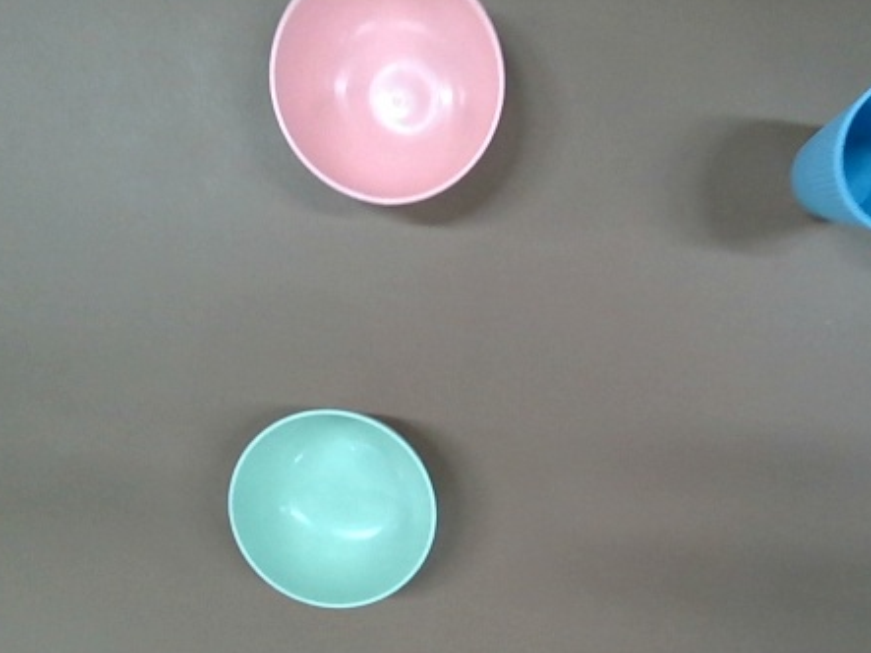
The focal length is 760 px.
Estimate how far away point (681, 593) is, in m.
0.56
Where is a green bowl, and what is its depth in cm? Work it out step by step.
Pixel: (331, 496)
Endpoints: (229, 508), (435, 508)
Span in the image = 435 - 229 = 206 px
True span ≈ 13.8 cm
Depth = focal length · true span / span in the image = 760 · 13.8 / 206 = 50.9 cm
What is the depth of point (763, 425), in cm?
52.9
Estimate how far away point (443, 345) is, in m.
0.52
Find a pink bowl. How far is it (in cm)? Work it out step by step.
Pixel: (386, 56)
Endpoints: (272, 77), (504, 77)
Span in the image = 504 - 272 = 232 px
True span ≈ 13.5 cm
Depth = focal length · true span / span in the image = 760 · 13.5 / 232 = 44.2 cm
